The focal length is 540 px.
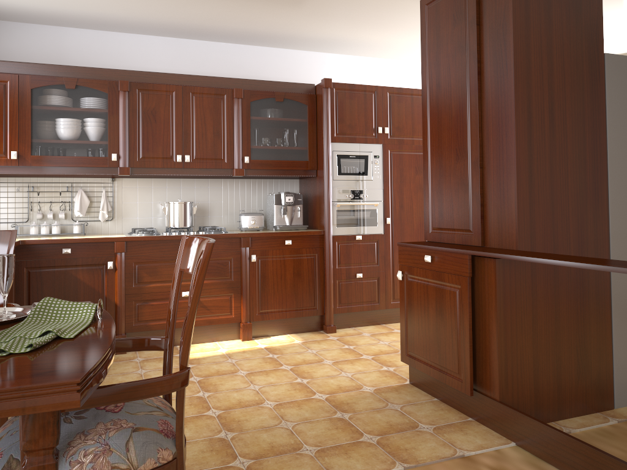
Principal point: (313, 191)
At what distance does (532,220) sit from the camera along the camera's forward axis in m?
2.48

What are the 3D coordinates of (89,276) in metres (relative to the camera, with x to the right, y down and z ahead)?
(-1.54, 0.59, 3.73)

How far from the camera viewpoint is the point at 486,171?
8.68 feet

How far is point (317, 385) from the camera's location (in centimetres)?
304

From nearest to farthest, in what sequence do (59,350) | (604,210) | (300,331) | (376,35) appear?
(59,350) → (604,210) → (300,331) → (376,35)

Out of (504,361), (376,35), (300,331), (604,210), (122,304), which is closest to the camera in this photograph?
(504,361)

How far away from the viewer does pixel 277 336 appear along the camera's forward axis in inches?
166

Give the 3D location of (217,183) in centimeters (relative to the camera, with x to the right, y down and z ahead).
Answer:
(-83, -7, 465)

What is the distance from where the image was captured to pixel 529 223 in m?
2.48

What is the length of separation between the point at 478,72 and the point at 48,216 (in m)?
3.28

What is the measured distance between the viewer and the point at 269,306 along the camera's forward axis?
4194 mm

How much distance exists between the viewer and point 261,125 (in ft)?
14.2

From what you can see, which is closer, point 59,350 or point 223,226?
point 59,350

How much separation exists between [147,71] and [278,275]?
6.56 feet

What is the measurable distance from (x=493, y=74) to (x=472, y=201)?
0.63 metres

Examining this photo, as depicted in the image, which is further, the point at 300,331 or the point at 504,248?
the point at 300,331

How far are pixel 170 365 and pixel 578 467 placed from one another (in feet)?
5.19

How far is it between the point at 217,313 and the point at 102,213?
1.21 meters

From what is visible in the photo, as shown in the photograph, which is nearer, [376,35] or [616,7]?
[616,7]

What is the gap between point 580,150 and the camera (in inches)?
102

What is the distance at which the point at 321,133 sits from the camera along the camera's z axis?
442 centimetres

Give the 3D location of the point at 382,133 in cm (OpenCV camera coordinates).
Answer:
(59, -49, 460)

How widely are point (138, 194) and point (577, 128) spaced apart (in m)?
3.27
